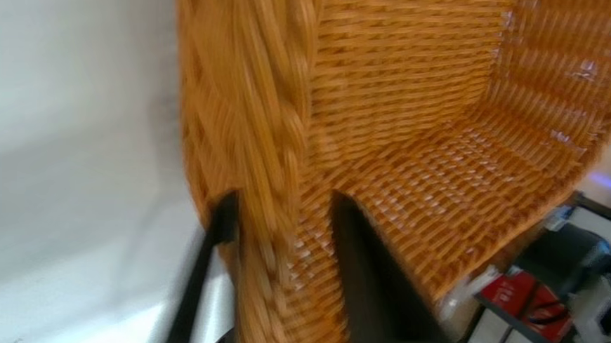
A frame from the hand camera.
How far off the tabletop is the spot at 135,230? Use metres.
Its height is 0.00 m.
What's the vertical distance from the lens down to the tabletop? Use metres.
The camera is at 0.16 m.
